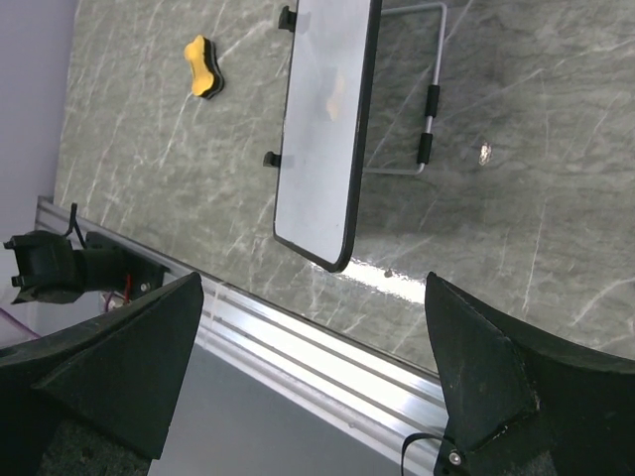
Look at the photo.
What's the biggest dimension of the yellow eraser seen at <208, 81>?
Answer: about 8.0 cm
The yellow eraser seen at <208, 81> less wide than 5.2 cm?
Answer: yep
Range to the yellow eraser seen at <208, 81>?
Answer: about 47.3 cm
